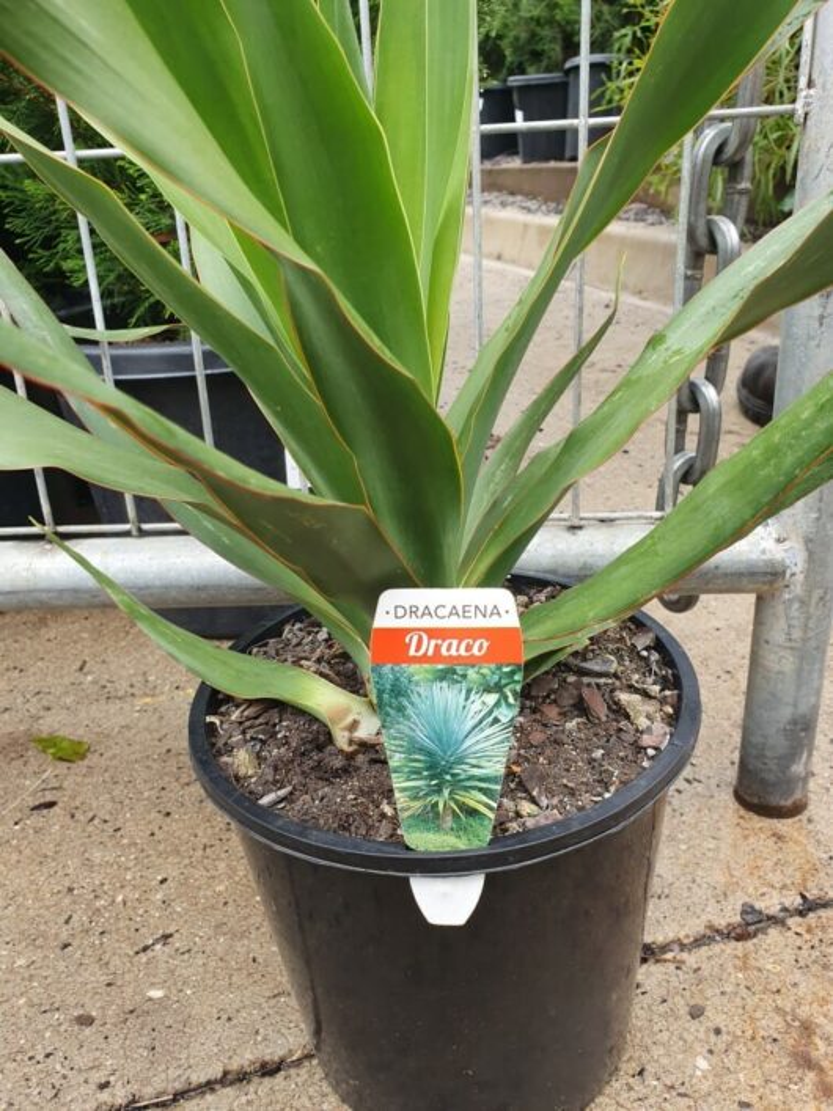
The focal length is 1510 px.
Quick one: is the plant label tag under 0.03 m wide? no
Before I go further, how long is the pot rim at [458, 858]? It comes to about 0.222 m.
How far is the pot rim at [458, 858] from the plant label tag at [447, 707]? About 0.074 m apart.
